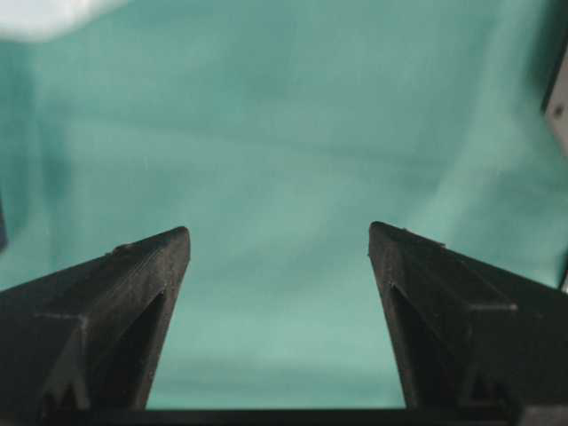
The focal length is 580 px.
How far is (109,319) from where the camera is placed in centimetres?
10.7

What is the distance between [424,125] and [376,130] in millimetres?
29

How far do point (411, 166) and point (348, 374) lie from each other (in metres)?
0.17

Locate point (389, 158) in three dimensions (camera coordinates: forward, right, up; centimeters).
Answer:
(36.0, 6.8, 3.9)

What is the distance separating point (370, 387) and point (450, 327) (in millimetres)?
356

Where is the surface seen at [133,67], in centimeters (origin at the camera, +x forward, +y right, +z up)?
(34.3, -8.7, 9.1)

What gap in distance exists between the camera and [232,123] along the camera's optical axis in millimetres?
356

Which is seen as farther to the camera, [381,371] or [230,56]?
[381,371]

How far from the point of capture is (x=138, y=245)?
0.439 ft

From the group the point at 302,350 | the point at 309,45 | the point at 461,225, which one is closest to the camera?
the point at 309,45

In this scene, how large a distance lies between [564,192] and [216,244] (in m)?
0.23

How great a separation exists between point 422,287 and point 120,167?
0.29 m

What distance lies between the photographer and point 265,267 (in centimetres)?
40.1

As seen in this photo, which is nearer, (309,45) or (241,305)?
(309,45)

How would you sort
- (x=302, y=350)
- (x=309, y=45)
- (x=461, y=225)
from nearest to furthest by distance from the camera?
(x=309, y=45) < (x=461, y=225) < (x=302, y=350)

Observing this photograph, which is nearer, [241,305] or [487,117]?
[487,117]

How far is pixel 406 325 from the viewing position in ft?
0.43

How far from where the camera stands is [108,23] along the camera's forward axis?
333mm

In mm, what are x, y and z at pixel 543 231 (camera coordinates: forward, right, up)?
(373, 170, -7)

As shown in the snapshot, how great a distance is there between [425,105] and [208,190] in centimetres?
14.6

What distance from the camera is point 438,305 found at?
0.11 meters

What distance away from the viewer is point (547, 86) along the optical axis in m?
0.33

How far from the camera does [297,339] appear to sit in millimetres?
426
